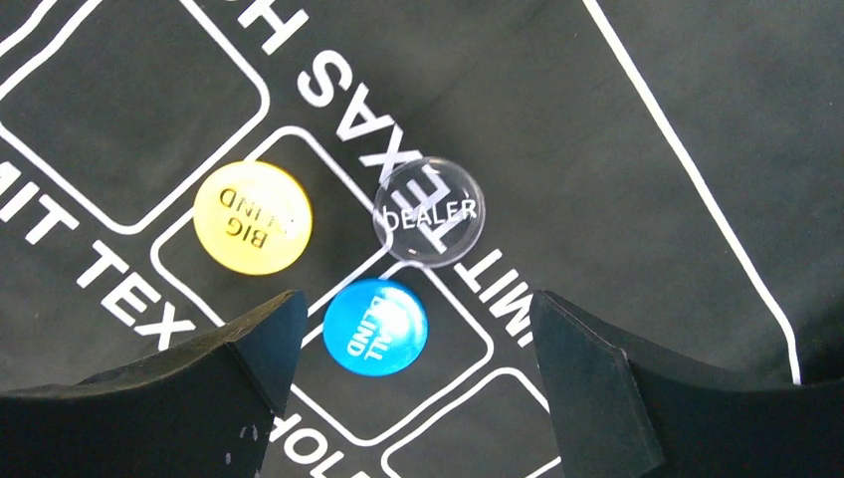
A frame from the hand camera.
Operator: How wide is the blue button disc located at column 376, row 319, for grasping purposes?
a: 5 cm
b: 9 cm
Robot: a
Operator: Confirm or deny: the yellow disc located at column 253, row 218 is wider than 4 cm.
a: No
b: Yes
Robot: b
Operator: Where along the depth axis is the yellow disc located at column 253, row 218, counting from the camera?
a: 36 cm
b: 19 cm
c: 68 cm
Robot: b
